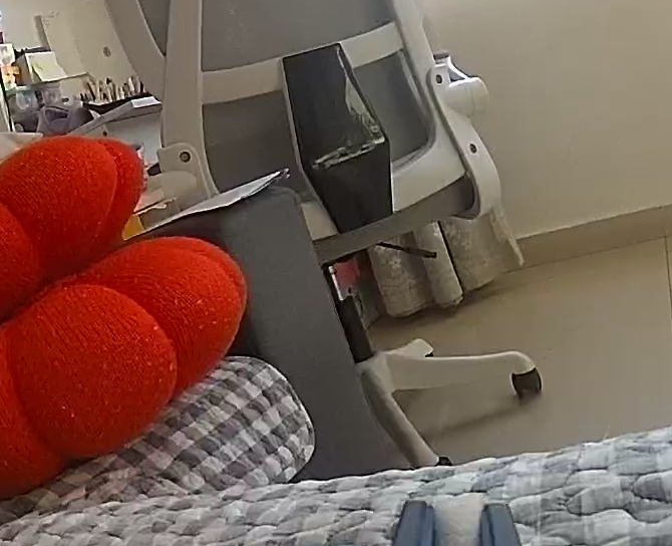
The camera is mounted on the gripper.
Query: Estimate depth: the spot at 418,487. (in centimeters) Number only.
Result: 32.2
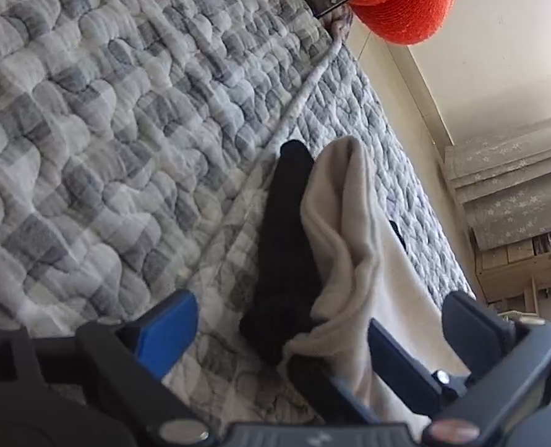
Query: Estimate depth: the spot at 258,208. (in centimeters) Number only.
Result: 23.1
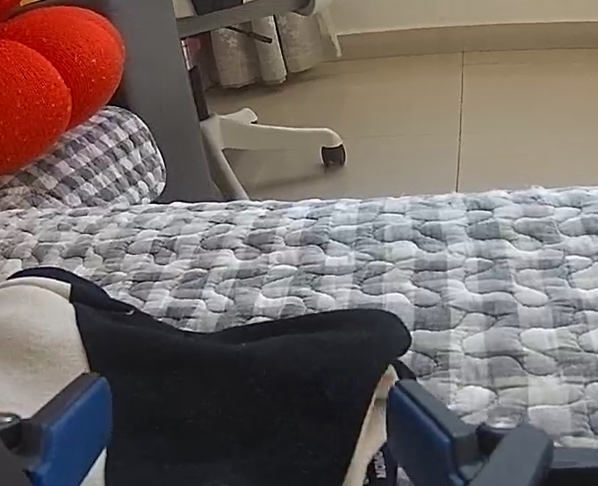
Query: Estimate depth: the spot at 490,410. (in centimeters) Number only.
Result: 22.8
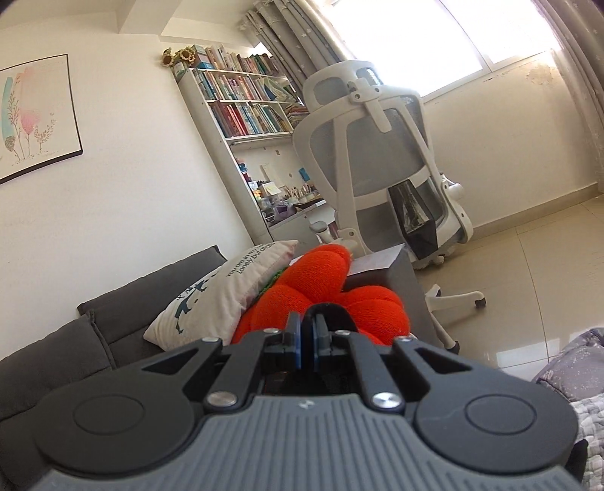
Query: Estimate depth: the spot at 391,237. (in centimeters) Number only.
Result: 89.4
